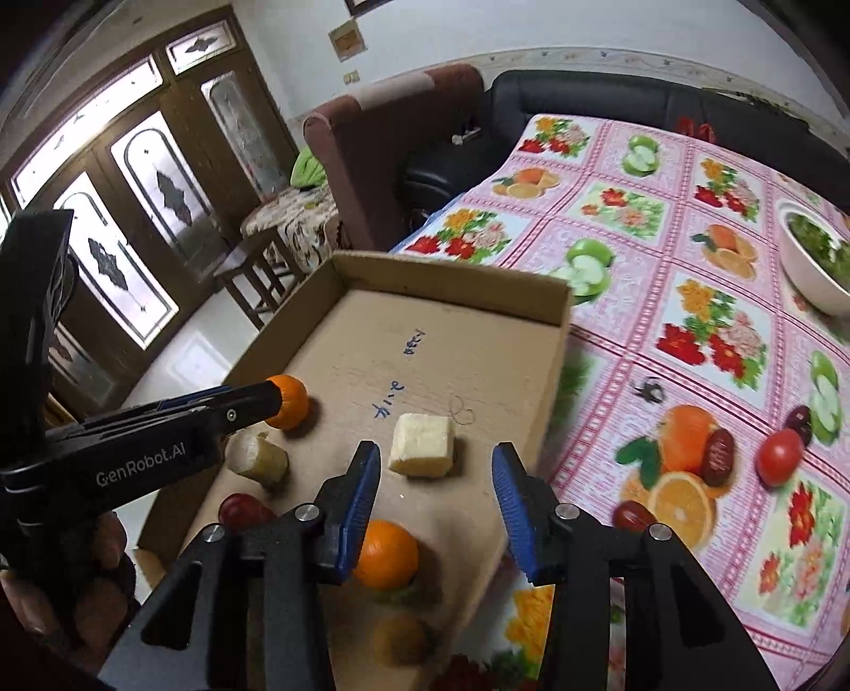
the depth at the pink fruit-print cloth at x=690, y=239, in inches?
8.9 in.
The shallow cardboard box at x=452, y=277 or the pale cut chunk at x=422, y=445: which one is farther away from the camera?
The shallow cardboard box is the more distant one.
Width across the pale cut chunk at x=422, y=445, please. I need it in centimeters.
That'd be about 3.0 cm.
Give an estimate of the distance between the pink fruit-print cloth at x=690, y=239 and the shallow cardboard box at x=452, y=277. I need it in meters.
Just about 0.244 m.
